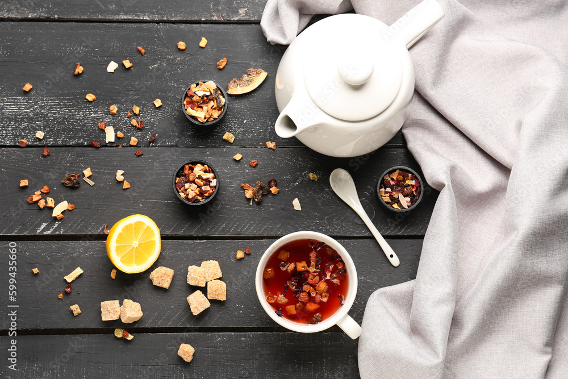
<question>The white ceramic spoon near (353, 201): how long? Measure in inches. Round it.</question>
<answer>5 in.</answer>
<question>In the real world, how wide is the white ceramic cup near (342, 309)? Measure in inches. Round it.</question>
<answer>4 in.</answer>
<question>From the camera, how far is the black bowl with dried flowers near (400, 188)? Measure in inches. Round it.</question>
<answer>22 in.</answer>
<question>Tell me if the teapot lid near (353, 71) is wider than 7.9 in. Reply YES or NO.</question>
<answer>NO.</answer>
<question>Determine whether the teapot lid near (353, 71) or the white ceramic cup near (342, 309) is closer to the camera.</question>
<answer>The teapot lid.</answer>
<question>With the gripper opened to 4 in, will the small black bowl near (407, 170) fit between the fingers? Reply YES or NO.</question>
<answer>YES.</answer>
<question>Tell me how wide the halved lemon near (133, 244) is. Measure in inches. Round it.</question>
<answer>2 in.</answer>
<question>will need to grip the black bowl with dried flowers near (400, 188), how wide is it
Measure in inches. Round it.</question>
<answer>2 in.</answer>
